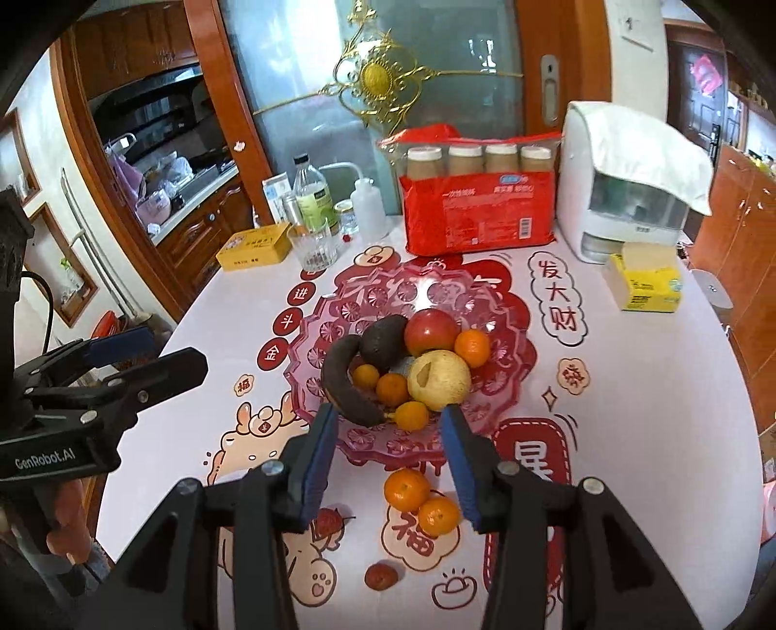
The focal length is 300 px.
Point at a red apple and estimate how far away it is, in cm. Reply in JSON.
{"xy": [432, 329], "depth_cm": 34.1}
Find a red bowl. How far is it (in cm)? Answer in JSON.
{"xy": [405, 290], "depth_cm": 41.7}
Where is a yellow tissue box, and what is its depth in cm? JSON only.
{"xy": [262, 245], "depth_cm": 58.3}
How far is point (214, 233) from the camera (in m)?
1.403
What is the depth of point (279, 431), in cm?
35.3
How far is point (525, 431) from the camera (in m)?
0.303
